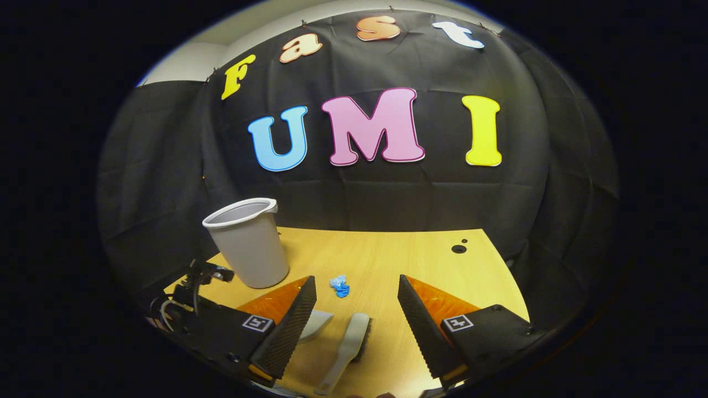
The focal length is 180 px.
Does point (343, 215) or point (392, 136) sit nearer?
point (392, 136)

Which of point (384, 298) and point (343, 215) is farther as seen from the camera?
point (343, 215)

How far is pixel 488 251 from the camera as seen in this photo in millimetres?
447

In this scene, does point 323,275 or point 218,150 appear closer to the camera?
point 323,275

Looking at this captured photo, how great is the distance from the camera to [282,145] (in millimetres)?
669

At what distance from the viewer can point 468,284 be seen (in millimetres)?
343

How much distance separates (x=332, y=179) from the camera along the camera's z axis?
0.669 meters

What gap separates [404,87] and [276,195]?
0.747 m

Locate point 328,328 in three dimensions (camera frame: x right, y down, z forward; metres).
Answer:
(-0.057, 0.303, 0.283)

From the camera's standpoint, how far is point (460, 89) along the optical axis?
0.410m

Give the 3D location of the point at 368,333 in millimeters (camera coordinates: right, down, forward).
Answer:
(27, 299, 265)

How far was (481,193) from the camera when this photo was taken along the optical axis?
535mm

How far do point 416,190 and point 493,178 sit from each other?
0.313 meters

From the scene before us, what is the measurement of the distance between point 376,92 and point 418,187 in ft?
1.353

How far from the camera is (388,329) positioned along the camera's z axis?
26.9cm

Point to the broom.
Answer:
[345,348]

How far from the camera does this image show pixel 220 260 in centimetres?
55.3

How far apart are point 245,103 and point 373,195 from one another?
0.833m
